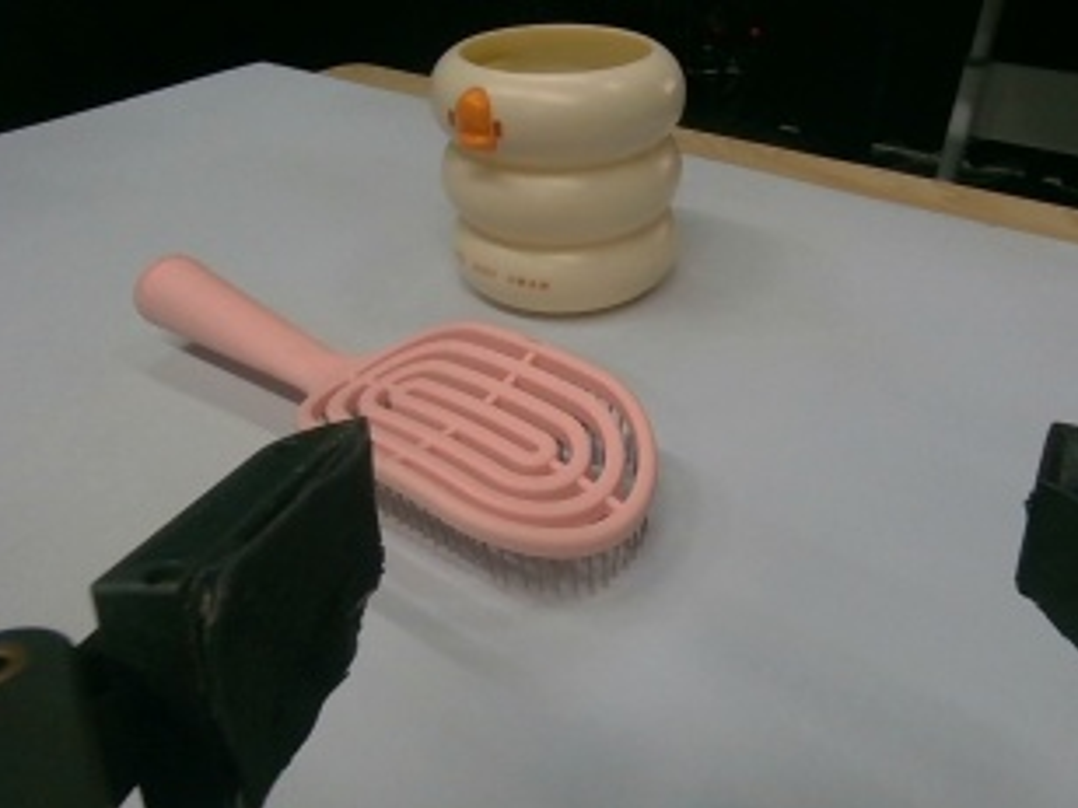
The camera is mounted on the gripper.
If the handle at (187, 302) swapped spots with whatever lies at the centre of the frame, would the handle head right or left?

right

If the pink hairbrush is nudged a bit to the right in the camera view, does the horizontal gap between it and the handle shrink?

no

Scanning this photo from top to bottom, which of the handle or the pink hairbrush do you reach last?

the pink hairbrush

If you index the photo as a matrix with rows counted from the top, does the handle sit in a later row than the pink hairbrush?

no

